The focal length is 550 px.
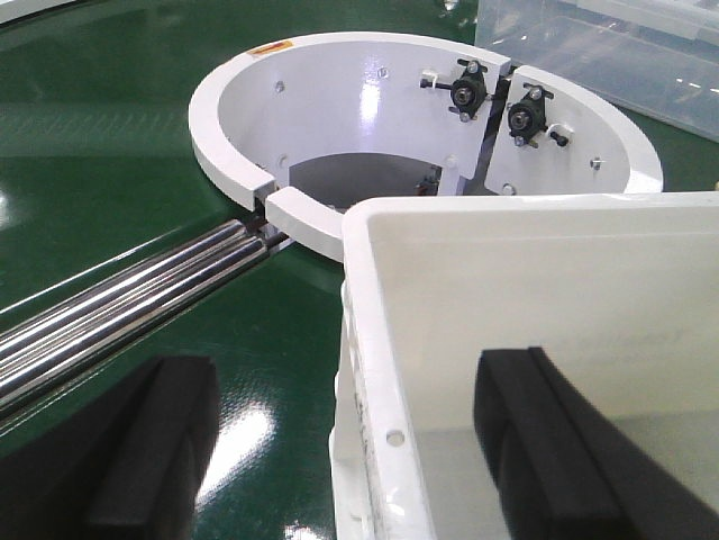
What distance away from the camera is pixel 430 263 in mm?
329

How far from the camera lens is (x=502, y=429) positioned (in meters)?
0.10

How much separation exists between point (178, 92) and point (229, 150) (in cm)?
26.7

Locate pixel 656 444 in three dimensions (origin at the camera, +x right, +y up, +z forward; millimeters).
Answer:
(245, -155, 435)

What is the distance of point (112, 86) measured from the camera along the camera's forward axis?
90.3cm

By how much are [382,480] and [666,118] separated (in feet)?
2.98

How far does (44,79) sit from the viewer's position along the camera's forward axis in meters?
0.91

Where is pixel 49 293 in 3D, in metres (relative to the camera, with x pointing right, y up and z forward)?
(-0.290, -0.047, 0.556)

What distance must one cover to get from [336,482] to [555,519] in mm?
367

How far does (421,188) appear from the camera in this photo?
1.13 meters

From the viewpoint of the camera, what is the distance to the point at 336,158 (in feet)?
3.70

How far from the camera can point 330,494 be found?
16.30 inches

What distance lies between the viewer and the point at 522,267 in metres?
0.34

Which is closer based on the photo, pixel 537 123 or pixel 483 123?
pixel 537 123

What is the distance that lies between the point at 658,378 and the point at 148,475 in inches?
17.20

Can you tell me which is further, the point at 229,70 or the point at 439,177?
the point at 439,177

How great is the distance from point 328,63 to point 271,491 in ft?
2.57

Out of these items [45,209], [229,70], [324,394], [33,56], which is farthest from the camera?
[33,56]

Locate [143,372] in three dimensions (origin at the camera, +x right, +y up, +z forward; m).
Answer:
(-0.039, -0.025, 0.108)

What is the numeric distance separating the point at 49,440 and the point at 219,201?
0.61 m

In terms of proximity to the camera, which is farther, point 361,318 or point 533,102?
point 533,102

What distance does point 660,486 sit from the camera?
0.253 ft

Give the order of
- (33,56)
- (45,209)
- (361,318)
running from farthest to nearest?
(33,56), (45,209), (361,318)
